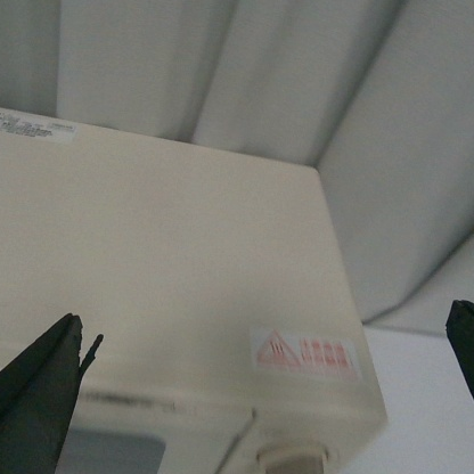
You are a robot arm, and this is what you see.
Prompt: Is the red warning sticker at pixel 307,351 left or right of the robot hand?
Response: right

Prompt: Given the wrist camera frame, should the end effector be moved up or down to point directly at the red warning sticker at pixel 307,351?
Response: down

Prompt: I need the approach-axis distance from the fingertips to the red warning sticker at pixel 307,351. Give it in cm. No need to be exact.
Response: 8

